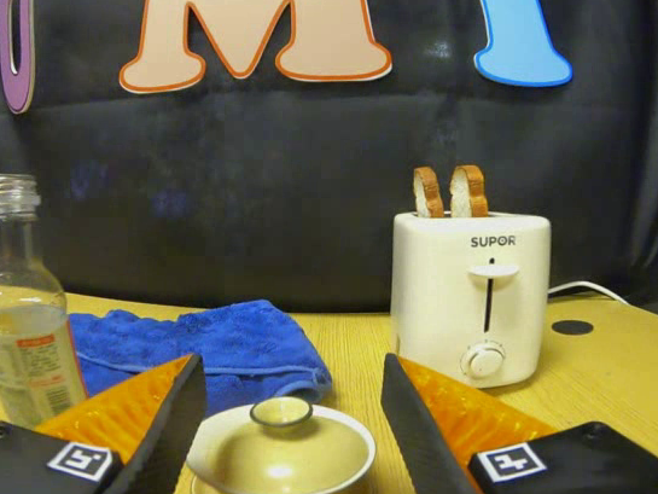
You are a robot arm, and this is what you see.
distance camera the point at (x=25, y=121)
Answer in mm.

469 mm.

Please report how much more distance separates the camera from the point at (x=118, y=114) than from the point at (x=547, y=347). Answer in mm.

93 mm.

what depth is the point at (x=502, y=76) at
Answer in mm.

449 mm.

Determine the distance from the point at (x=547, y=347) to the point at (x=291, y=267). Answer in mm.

359 mm.

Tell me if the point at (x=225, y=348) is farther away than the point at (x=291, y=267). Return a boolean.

False

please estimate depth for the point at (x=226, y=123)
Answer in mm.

477 mm.

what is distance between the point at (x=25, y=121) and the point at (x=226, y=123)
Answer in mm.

380 mm.

